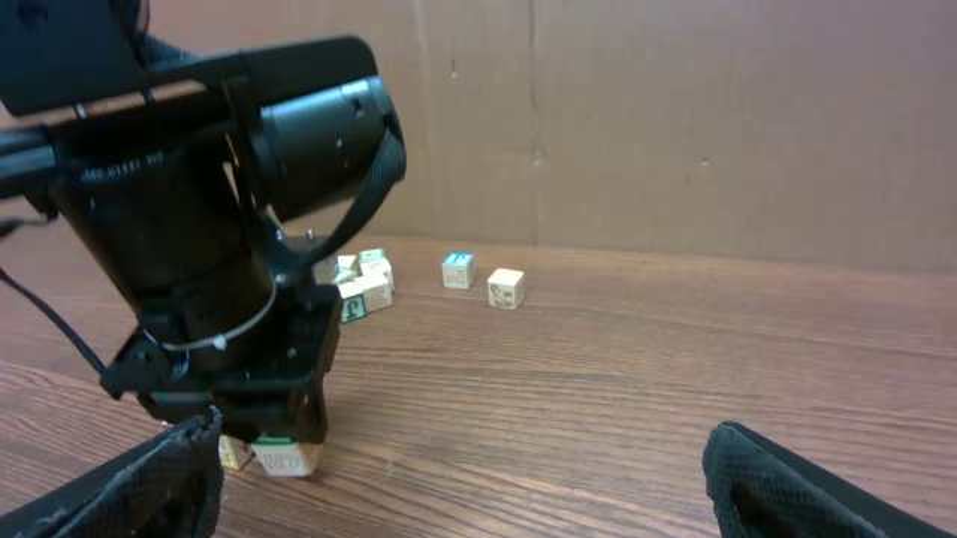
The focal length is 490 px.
remaining fingertip advance to the pale cube at x=506, y=281:
372 mm
the pale cube at x=506, y=281 lateral position vs fingertips:
Right 30 mm
